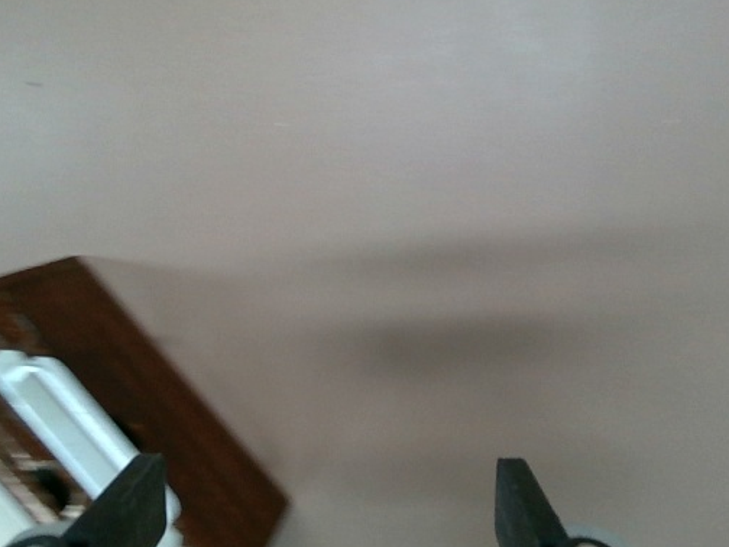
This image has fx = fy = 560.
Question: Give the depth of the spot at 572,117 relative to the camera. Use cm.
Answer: 46.7 cm.

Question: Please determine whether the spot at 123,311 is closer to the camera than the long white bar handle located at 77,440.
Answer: No.

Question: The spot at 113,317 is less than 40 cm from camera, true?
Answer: No.

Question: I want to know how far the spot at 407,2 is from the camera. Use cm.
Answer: 46.7 cm.

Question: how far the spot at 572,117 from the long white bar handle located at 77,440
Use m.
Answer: 0.477 m.

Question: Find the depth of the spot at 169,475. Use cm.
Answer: 50.7 cm.

